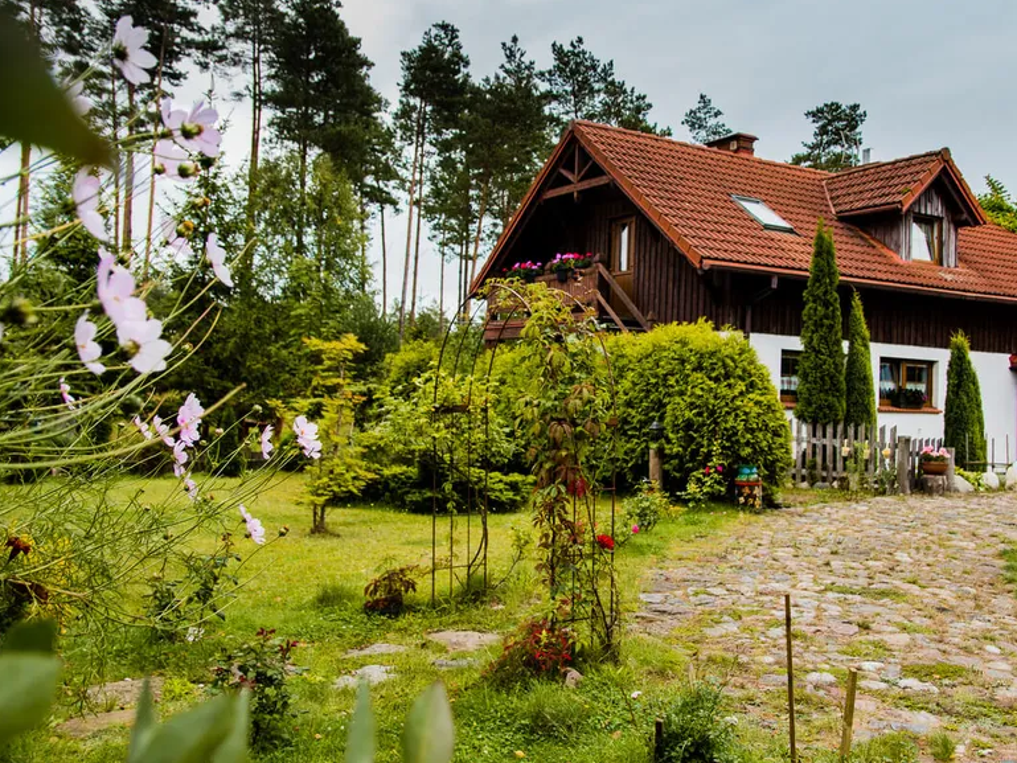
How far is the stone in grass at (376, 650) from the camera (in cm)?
492.2
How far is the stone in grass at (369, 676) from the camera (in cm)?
445.3
